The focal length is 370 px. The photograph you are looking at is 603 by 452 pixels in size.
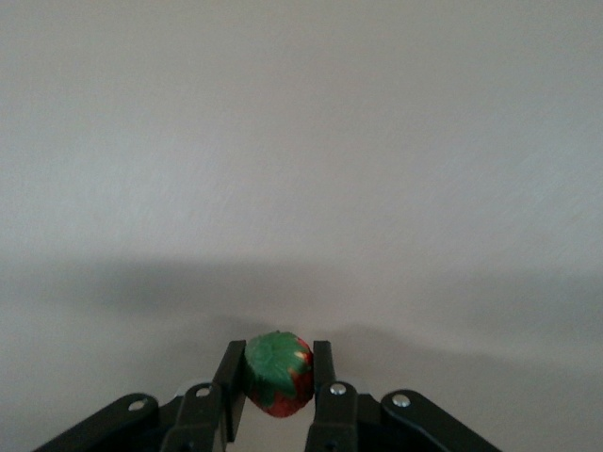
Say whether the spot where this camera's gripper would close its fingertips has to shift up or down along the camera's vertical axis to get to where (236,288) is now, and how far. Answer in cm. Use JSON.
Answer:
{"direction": "up", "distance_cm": 2.2}

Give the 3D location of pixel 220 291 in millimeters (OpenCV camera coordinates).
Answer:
(-51, 40, 225)

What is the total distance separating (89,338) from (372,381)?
184 millimetres

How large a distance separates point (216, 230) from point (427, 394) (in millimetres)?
156

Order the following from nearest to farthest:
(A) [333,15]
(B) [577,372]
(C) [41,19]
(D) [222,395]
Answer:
1. (D) [222,395]
2. (B) [577,372]
3. (A) [333,15]
4. (C) [41,19]

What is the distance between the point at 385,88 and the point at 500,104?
0.064m

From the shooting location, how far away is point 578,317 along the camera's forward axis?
7.53 inches

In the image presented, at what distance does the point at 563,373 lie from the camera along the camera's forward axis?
19.2 centimetres

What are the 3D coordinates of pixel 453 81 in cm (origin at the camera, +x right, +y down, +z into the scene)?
(8.5, -8.3, 20.6)

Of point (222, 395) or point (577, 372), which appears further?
point (577, 372)

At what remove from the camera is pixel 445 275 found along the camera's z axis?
20.3cm

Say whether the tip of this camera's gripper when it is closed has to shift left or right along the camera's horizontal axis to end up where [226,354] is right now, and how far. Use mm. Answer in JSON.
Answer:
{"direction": "left", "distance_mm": 20}

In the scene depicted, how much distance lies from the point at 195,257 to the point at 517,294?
187mm

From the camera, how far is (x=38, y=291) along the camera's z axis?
0.247m

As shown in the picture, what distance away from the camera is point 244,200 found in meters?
0.225

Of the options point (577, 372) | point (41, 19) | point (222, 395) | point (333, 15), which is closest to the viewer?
point (222, 395)

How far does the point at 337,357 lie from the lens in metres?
0.211

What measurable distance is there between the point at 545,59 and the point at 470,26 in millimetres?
45

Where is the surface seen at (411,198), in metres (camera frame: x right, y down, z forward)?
(0.061, -0.017, 0.208)

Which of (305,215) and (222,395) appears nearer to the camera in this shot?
(222,395)

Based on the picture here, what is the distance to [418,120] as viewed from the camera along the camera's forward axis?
0.208 metres

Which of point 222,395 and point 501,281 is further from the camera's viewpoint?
point 501,281

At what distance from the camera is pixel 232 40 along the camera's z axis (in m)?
0.229

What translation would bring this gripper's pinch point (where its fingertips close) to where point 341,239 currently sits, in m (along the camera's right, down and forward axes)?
(0.033, -0.053, 0.050)

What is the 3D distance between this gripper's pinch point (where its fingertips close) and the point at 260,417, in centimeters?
7.6

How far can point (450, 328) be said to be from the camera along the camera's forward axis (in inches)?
7.92

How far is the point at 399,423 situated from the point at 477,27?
0.688 ft
